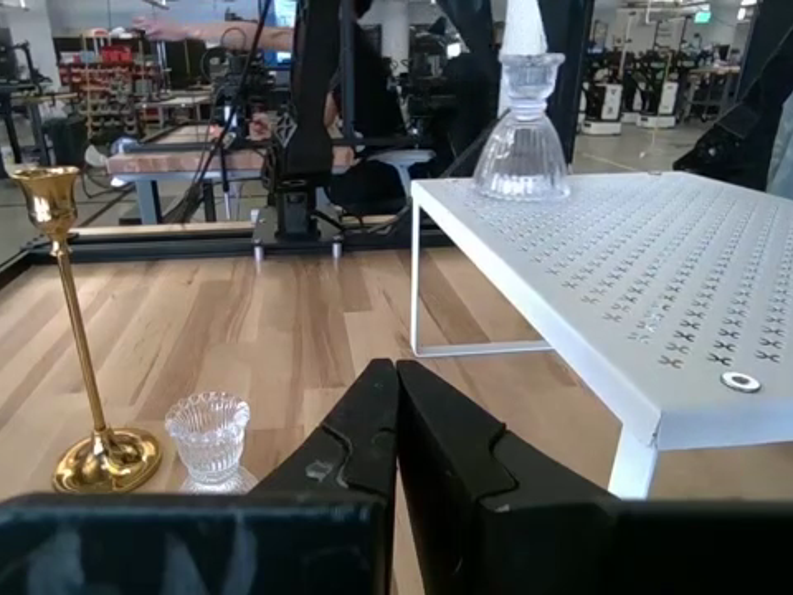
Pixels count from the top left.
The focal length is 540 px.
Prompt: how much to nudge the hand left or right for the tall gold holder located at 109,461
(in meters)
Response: The sideways correction needed to align the end effector with the tall gold holder is 0.163 m left.

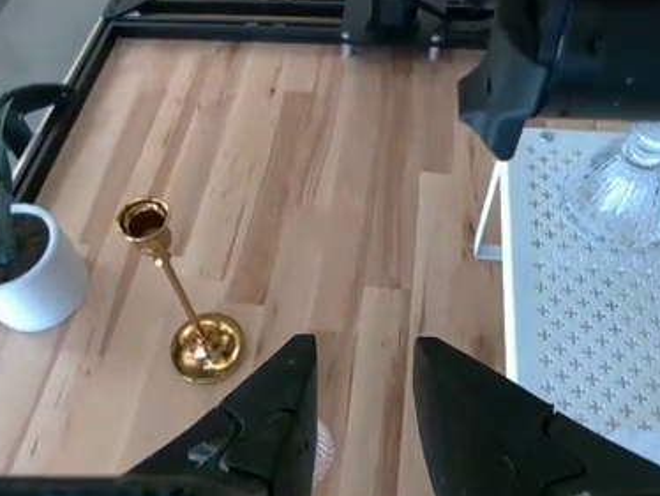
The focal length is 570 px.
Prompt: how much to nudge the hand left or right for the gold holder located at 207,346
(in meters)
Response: The sideways correction needed to align the end effector with the gold holder located at 207,346 is 0.105 m left.

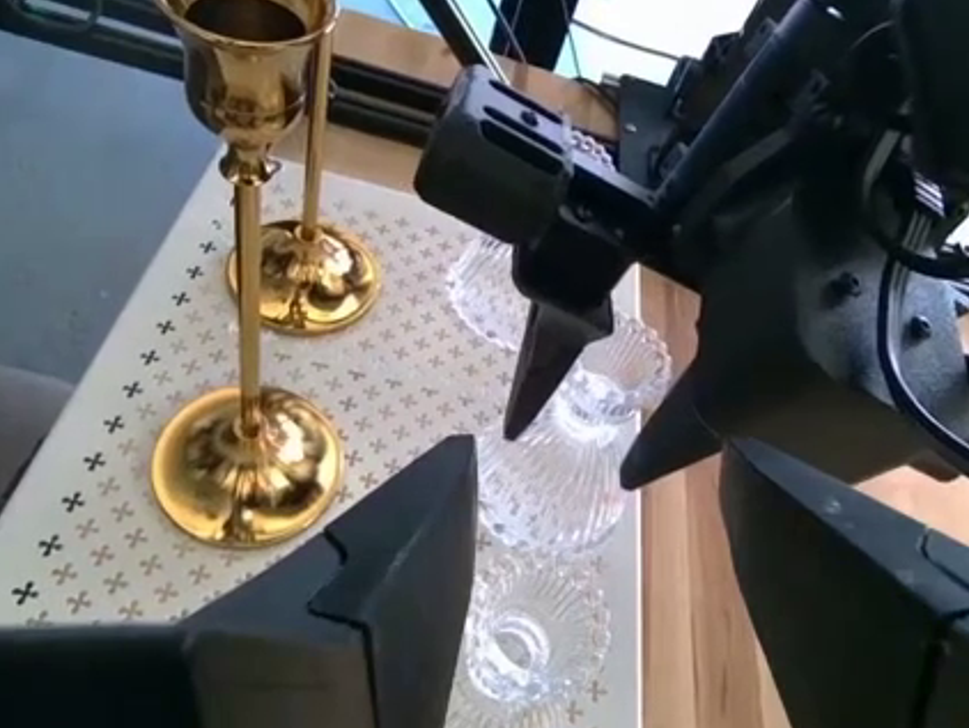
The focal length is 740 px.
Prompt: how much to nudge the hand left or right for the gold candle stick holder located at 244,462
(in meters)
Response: The sideways correction needed to align the end effector with the gold candle stick holder located at 244,462 is 0.118 m left.

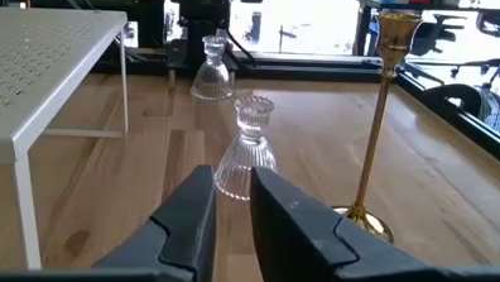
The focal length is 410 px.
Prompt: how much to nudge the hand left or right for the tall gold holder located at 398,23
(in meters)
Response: The sideways correction needed to align the end effector with the tall gold holder located at 398,23 is 0.126 m right.

